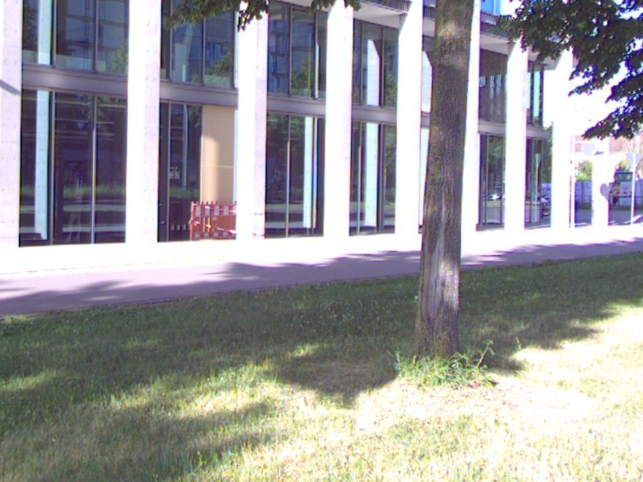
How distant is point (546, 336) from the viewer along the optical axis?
29.3 feet

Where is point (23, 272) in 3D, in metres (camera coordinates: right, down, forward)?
(-4.40, 0.49, 12.10)

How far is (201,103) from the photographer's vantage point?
73.3 ft

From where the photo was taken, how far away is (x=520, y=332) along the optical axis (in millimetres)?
9150

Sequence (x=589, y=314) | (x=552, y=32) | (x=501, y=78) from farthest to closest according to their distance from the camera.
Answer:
(x=501, y=78)
(x=552, y=32)
(x=589, y=314)

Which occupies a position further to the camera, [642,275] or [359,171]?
[359,171]

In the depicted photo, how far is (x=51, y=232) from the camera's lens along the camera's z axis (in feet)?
61.1

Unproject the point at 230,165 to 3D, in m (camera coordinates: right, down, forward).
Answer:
(-2.51, -2.00, 23.50)

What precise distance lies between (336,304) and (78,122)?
227 feet

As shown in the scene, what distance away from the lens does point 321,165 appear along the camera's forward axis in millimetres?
29437

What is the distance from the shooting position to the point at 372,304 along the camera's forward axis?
10428mm

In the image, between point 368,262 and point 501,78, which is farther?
point 501,78

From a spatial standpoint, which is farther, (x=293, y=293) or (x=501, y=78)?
(x=501, y=78)

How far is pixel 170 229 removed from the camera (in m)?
21.9

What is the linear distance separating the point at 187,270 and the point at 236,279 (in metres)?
1.19

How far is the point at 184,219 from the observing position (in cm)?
2273

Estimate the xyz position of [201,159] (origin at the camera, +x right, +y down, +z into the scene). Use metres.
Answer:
(-3.20, -2.09, 22.59)

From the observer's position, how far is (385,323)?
9.25 m

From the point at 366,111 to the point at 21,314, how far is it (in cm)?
2050

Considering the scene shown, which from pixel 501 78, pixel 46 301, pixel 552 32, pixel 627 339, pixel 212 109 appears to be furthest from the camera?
pixel 501 78

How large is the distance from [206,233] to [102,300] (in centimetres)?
1232

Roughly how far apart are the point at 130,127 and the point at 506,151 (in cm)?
2169

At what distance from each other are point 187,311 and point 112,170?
11.3 m
